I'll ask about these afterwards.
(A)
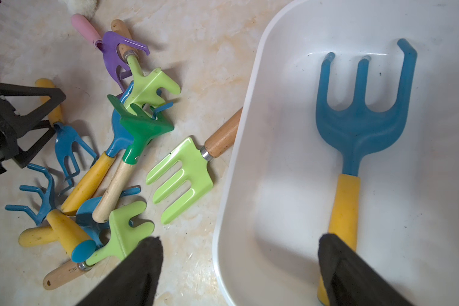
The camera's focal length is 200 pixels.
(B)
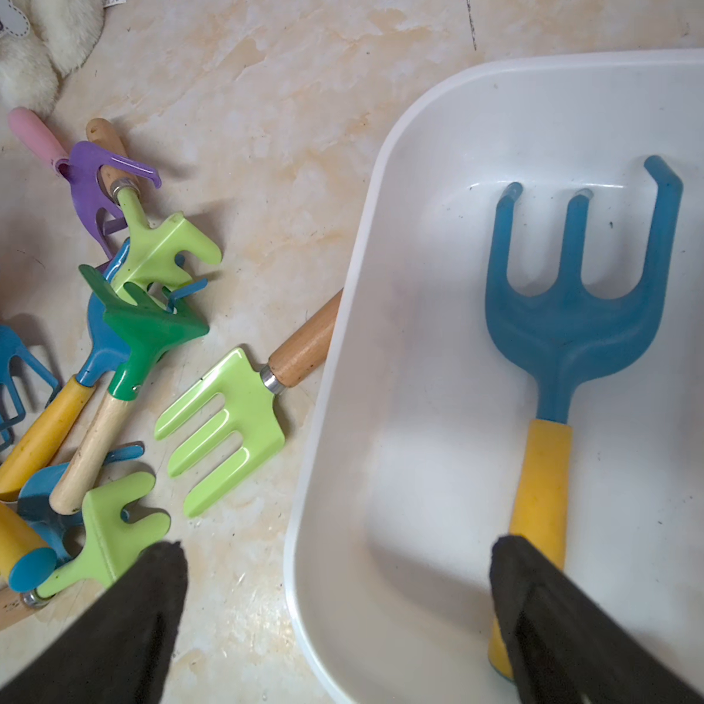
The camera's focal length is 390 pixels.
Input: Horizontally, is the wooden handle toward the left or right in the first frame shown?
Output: left
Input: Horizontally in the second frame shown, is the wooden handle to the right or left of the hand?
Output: left
